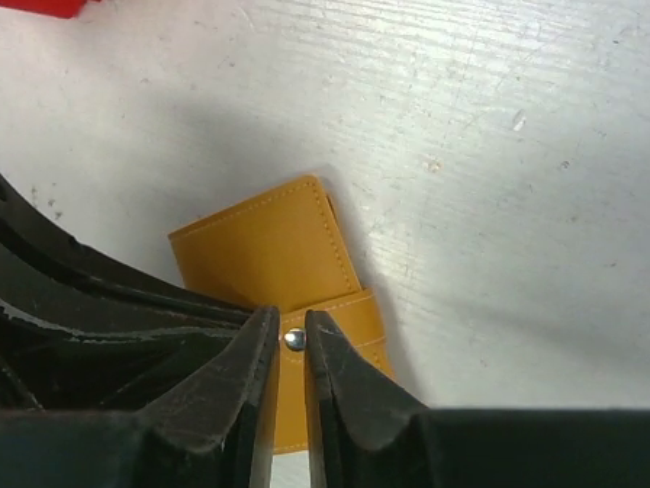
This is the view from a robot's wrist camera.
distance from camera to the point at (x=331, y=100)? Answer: 21.8 centimetres
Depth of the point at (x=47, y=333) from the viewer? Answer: 15.3 centimetres
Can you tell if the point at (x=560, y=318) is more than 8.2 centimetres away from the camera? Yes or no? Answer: Yes
